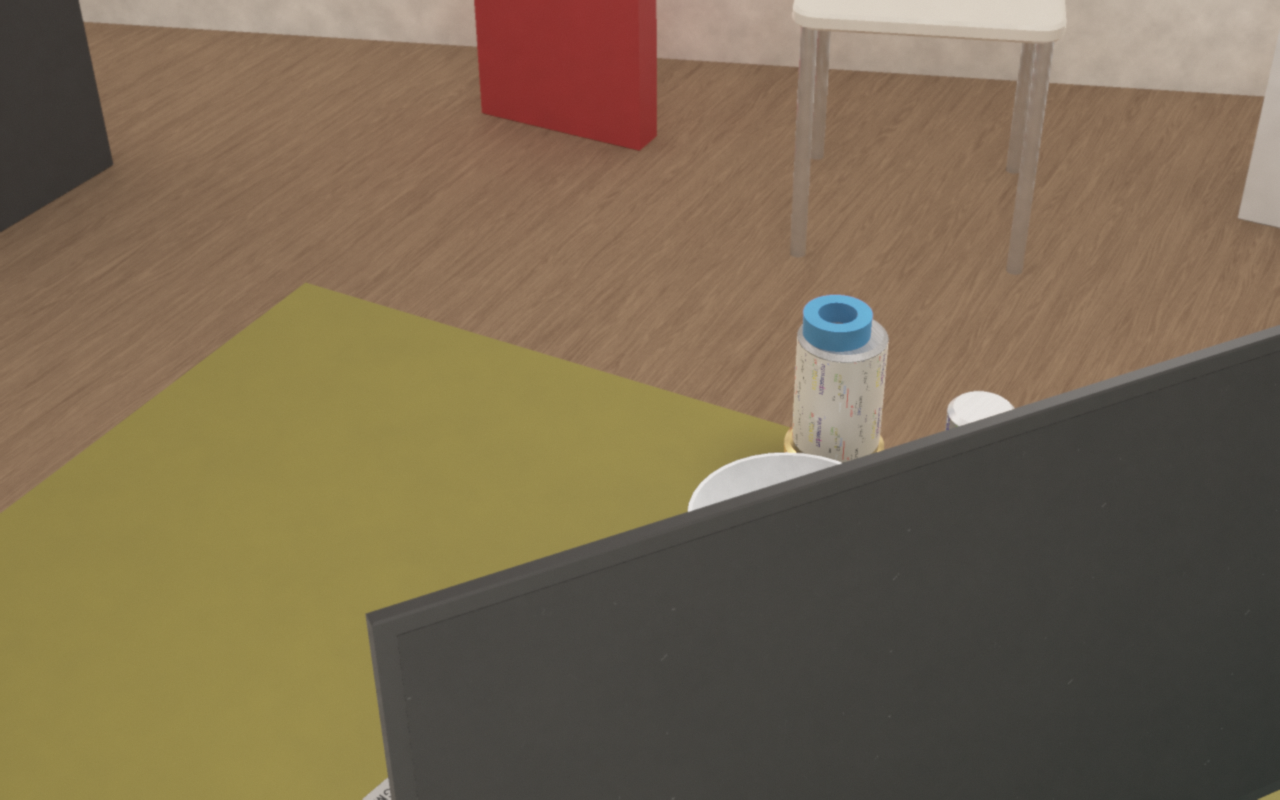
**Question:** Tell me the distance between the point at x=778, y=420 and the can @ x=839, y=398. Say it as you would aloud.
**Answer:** one hundred twenty-four centimetres

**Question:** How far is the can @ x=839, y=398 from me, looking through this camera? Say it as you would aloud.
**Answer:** one hundred thirty-eight centimetres

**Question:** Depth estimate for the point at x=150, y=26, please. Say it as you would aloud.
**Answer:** three hundred eighty-nine centimetres

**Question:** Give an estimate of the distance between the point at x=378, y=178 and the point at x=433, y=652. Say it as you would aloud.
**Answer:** two hundred seventy-one centimetres

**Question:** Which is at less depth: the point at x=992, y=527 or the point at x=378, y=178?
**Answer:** the point at x=992, y=527

